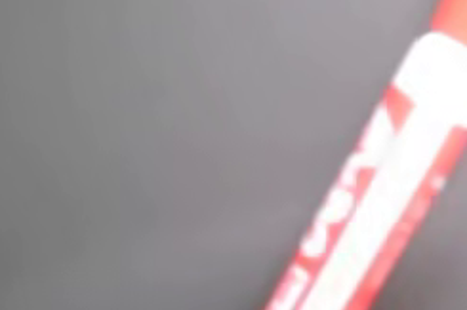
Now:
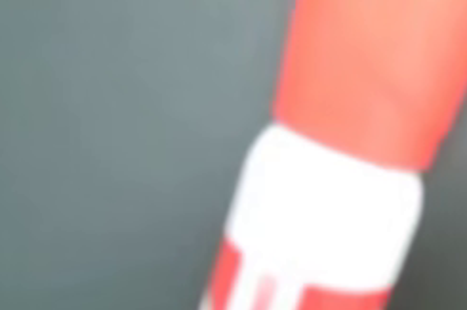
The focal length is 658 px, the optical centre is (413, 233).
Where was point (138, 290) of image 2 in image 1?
[293, 106]
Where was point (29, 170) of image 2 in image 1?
[245, 21]
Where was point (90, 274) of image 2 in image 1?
[266, 92]
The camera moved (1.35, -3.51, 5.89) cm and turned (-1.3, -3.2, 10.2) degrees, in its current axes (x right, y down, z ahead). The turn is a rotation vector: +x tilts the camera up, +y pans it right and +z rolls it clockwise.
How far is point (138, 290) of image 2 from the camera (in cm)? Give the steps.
In image 1: (293, 106)
Lens distortion: small
Without the rotation = (293, 106) rotated by (1.3, 3.2, -10.2) degrees = (308, 112)
Disparity in y = 112 - 290 = -178 px
Pixels from centre = 112 - 233 = -121 px
Depth = (focal length * move down - pixels from centre * move ahead) / disparity = (658 * (-3.51) - (-121) * 5.89) / (-178) = (-2309.58 - (-712.69)) / (-178) = -1596.89 / (-178) = 9.0 cm
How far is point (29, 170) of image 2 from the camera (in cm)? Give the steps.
In image 1: (245, 21)
Lens distortion: small
Without the rotation = (245, 21) rotated by (1.3, 3.2, -10.2) degrees = (247, 37)
Disparity in x = 247 - 29 = 218 px
Pixels from centre = 247 - 413 = -166 px
Depth = (focal length * move right - pixels from centre * move ahead) / disparity = (658 * 1.35 - (-166) * 5.89) / 218 = (888.3 - (-977.74)) / 218 = 1866.04 / 218 = 8.6 cm
